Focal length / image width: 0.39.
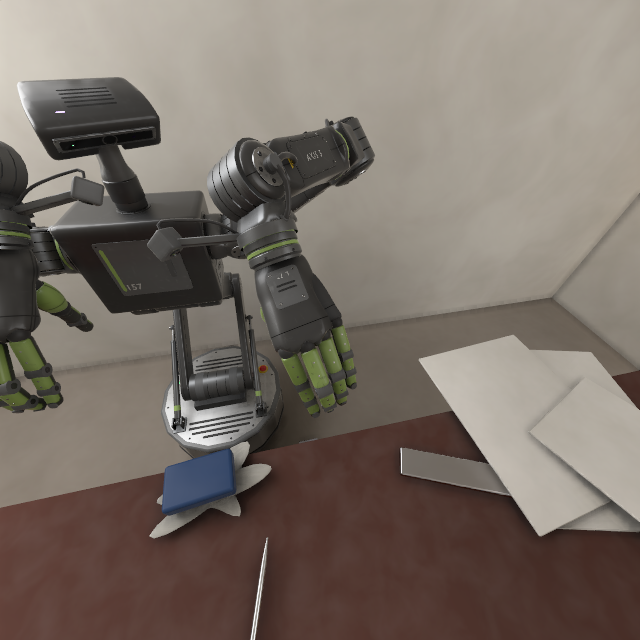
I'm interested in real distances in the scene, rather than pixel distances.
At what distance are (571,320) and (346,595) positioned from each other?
7.785 ft

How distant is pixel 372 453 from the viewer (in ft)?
1.736

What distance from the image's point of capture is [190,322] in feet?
4.967

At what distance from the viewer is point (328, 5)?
783 millimetres

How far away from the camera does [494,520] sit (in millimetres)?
459

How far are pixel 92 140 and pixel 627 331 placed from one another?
261.9 cm

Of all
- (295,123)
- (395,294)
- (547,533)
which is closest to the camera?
(547,533)

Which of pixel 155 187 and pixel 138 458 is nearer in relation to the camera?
pixel 155 187

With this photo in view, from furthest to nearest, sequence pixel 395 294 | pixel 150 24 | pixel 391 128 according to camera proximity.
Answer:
1. pixel 395 294
2. pixel 391 128
3. pixel 150 24

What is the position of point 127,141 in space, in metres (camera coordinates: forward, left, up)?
(0.481, 0.341, 0.316)

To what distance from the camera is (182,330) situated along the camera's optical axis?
1.143 metres

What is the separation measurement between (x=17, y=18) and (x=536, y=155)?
72.73 inches

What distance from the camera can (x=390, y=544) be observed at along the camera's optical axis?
43.4cm

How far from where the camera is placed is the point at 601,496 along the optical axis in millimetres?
473

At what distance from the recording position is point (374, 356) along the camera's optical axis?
66.12 inches

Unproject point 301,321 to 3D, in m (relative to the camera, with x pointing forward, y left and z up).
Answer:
(0.269, 0.018, -0.001)

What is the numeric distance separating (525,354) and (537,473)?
0.990ft

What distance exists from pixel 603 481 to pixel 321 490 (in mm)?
494

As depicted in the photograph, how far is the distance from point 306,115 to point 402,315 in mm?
1304

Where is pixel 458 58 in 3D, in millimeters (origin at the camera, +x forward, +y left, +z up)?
(933, -476, 899)

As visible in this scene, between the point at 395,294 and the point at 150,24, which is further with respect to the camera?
the point at 395,294

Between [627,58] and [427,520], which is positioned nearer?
[427,520]

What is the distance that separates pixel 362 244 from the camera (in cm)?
139.0
